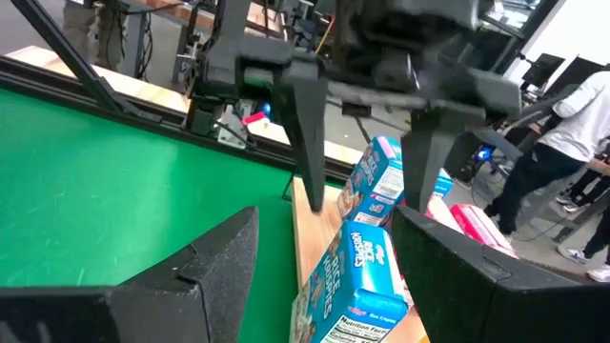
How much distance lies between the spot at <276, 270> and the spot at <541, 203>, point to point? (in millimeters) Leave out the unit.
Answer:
3139
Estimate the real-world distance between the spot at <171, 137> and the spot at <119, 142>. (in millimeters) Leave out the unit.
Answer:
82
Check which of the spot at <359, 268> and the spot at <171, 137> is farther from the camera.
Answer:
spot at <171, 137>
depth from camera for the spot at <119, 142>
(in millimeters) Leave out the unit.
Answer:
477
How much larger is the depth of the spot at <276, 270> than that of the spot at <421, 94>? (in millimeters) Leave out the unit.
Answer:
186
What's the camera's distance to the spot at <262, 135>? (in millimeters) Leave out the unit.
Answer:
662
